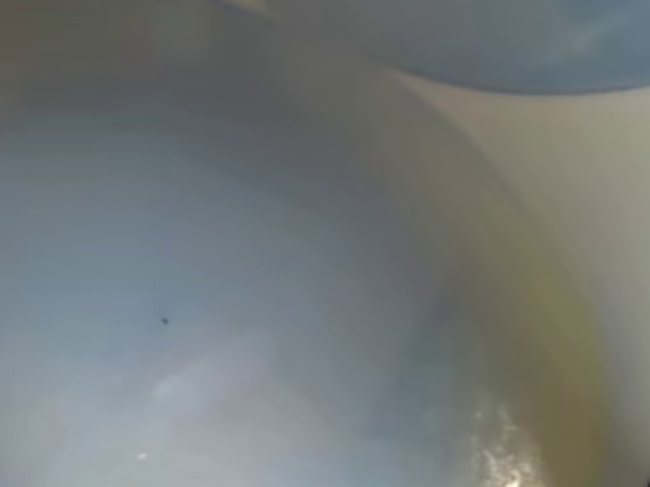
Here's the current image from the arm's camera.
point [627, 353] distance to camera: 7.4 centimetres
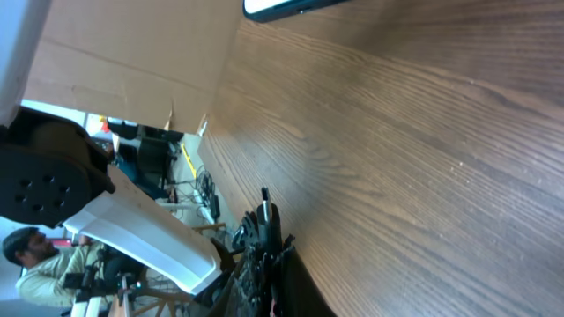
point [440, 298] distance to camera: 30.0 centimetres
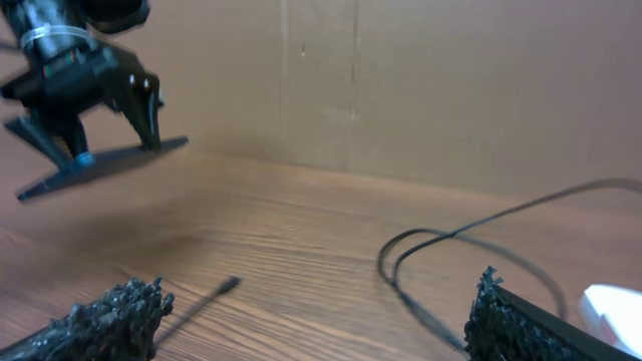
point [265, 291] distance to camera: 35.8 centimetres
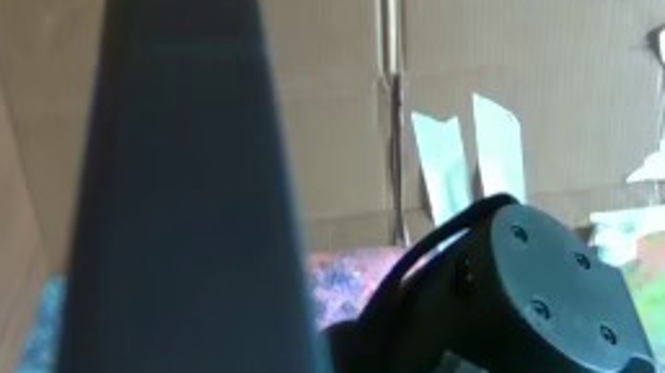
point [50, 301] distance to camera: 100.9 centimetres
